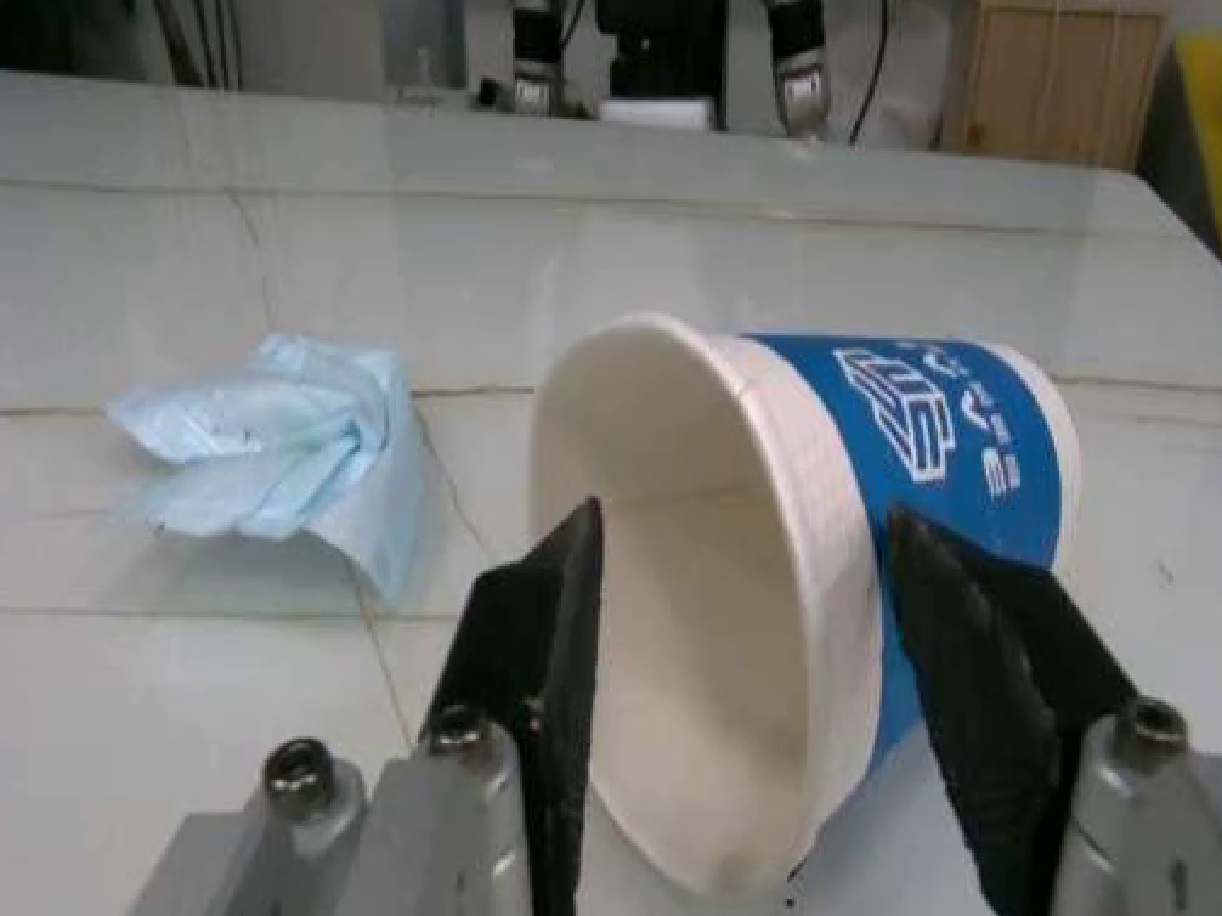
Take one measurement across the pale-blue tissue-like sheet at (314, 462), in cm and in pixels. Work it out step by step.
Physical span ≈ 10.3 cm
Edges: (128, 431), (420, 481)
Span in the image = √((420 − 128)² + (481 − 431)²) = 296 px
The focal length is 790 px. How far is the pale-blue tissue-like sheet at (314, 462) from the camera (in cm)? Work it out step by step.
Distance = focal length × physical span ÷ span in the image = 790 × 10.3 ÷ 296 = 27.5 cm
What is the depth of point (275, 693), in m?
0.20
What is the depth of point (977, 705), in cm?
10.2
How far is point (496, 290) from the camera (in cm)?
40.5
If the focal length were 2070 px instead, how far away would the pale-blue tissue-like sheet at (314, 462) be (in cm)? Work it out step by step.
Distance = focal length × physical span ÷ span in the image = 2070 × 10.3 ÷ 296 = 72.0 cm
